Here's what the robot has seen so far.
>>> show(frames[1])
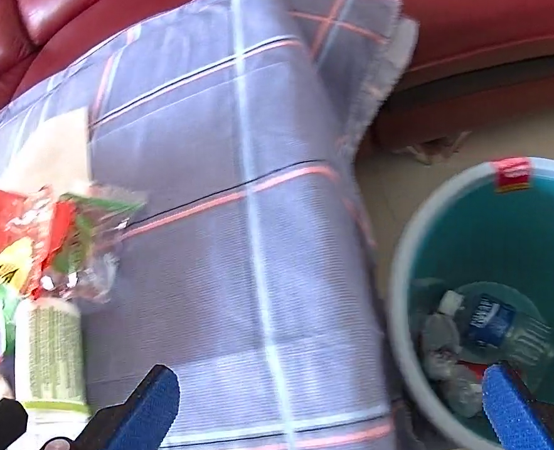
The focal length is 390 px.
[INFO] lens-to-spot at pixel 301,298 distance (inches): 8.4
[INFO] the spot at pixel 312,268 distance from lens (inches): 8.6
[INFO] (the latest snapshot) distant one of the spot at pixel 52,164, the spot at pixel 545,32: spot at pixel 545,32
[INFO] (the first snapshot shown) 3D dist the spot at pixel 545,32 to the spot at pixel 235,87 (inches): 17.9
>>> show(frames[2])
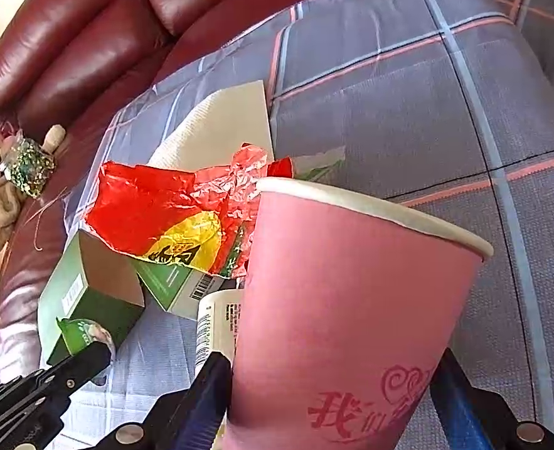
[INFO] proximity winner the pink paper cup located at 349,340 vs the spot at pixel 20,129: pink paper cup located at 349,340
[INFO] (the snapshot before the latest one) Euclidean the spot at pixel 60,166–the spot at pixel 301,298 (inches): 10.9
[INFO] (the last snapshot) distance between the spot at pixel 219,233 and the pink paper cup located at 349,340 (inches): 6.6
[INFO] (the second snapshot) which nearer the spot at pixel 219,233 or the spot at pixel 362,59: spot at pixel 219,233
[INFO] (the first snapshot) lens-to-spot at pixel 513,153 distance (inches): 27.5
